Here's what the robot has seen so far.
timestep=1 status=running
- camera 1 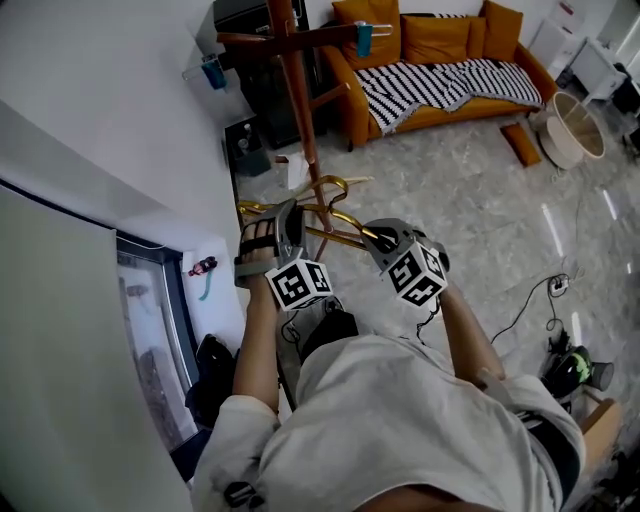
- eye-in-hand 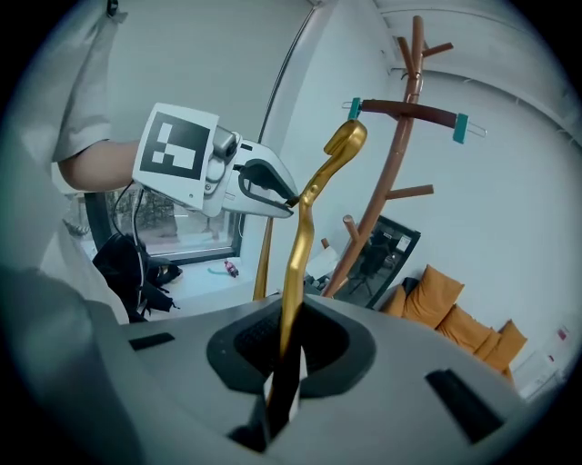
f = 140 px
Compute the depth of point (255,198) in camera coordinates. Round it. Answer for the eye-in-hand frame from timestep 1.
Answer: ~17cm
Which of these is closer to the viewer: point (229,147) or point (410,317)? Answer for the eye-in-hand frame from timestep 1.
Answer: point (229,147)
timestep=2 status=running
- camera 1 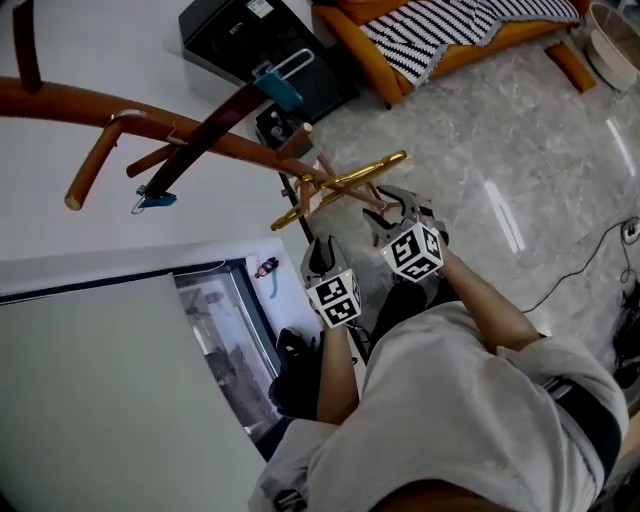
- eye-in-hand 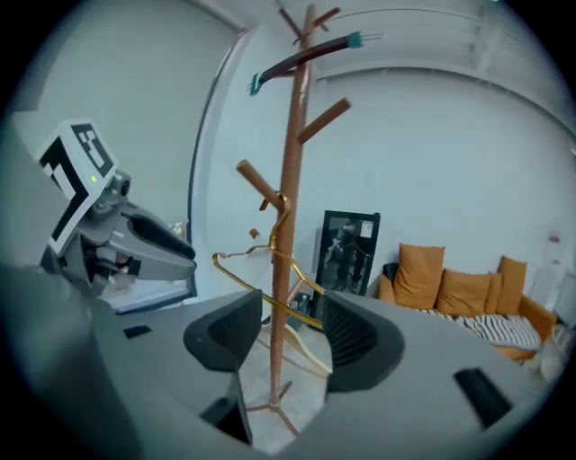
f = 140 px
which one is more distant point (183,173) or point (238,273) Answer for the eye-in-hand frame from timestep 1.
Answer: point (238,273)
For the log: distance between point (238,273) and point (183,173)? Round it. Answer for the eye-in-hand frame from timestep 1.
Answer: ~94cm
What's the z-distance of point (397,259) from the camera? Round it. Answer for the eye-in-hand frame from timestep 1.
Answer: ~83cm
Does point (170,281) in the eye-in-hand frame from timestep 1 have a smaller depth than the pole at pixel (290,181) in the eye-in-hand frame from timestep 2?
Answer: no
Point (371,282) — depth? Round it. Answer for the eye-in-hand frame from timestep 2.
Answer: ~110cm
